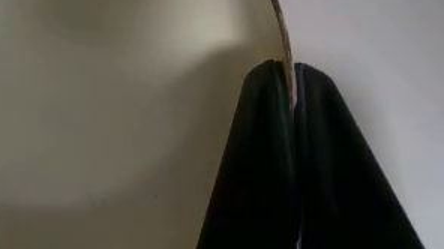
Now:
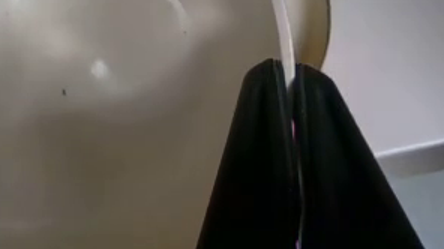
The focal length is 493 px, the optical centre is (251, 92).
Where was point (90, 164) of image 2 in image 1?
out of view
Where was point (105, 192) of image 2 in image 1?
out of view
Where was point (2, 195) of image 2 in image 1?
out of view
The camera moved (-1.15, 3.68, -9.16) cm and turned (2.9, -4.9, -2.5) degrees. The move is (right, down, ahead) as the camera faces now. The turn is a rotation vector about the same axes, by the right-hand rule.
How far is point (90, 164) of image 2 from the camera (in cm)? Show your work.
Same point in image 1: out of view, so can't triangulate
Estimated depth ~ 18.6 cm
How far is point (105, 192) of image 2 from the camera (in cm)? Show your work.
Same point in image 1: out of view, so can't triangulate
Estimated depth ~ 18.0 cm
